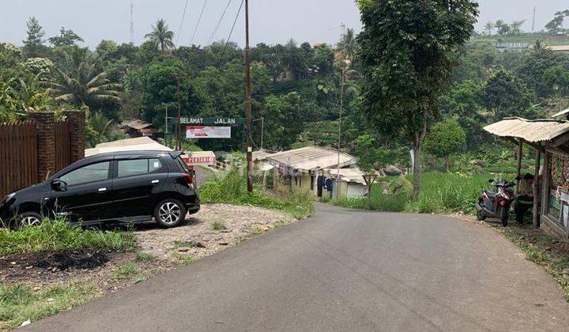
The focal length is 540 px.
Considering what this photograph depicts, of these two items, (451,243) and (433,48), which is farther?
(433,48)

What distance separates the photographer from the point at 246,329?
550 cm

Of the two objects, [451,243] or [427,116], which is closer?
[451,243]

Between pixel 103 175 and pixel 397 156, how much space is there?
153 ft

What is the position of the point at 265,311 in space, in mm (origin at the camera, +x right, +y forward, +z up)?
(-218, 6035, -1635)

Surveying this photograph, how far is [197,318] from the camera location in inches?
230

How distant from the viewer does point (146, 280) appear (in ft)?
24.2

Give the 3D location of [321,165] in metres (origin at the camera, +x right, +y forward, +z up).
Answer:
(2.46, 35.78, 0.03)

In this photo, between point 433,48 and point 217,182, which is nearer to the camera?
point 217,182

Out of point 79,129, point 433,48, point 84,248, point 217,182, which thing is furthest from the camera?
point 433,48

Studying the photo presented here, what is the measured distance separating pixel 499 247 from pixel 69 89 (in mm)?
47750

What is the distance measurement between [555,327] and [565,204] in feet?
20.7

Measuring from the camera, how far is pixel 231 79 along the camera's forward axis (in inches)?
2484

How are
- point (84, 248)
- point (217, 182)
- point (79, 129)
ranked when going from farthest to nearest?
point (217, 182)
point (79, 129)
point (84, 248)

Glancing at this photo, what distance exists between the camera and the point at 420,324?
18.3 feet

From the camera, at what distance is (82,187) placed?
11109 millimetres

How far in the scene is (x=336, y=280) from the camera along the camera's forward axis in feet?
23.9

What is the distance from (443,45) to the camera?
72.4ft

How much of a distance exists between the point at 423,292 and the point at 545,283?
1934mm

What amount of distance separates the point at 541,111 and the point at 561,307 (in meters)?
67.3

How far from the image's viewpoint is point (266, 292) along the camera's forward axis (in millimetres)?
6734

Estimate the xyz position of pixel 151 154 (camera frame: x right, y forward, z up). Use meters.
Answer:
(-2.91, 11.70, 0.25)

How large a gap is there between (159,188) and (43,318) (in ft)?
18.9
